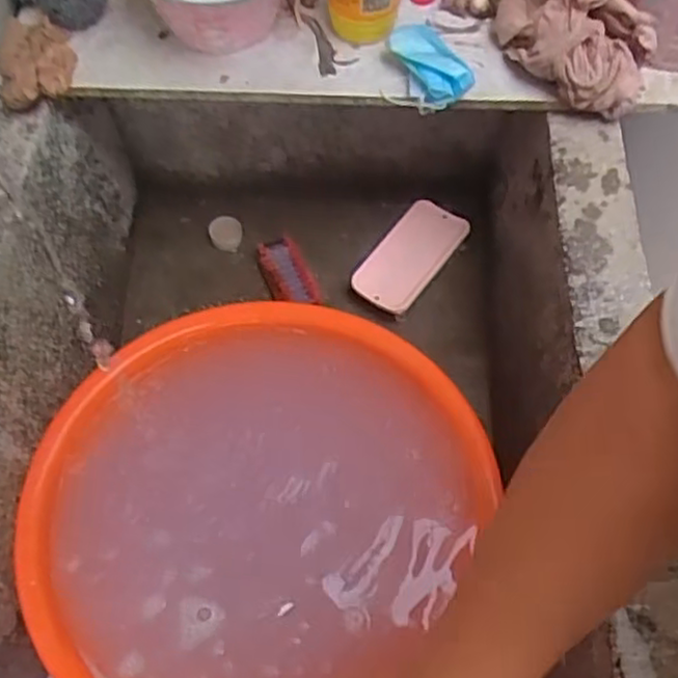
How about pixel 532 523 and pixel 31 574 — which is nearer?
pixel 532 523

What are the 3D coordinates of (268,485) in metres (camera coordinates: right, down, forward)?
(-0.054, 0.112, 0.557)

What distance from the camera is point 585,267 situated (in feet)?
1.712

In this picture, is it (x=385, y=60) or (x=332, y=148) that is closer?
(x=385, y=60)

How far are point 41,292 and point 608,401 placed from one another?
44.7 centimetres

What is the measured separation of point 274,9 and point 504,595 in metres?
0.505

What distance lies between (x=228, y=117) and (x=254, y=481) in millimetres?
368

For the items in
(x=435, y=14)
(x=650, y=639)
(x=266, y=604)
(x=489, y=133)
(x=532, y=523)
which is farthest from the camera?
(x=489, y=133)

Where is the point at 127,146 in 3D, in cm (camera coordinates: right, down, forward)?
(-21.3, -19.2, 75.0)

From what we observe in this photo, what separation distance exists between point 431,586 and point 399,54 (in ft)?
1.322

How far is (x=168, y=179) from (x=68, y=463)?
361 mm

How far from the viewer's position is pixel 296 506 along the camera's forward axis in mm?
540

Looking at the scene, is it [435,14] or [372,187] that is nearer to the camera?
[435,14]

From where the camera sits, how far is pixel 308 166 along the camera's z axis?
771 mm

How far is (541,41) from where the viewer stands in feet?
1.860

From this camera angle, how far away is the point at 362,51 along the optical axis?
1.993 ft

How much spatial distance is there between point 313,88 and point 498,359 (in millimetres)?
285

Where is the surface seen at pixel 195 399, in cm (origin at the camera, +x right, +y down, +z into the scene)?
(-11.6, 4.9, 59.4)

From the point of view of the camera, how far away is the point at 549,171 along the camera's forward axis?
22.67 inches

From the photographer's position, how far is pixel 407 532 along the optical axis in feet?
1.715

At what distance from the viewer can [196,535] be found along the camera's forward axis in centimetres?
53.2

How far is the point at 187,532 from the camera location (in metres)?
0.534

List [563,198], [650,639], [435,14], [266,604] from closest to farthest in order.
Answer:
[650,639], [266,604], [563,198], [435,14]
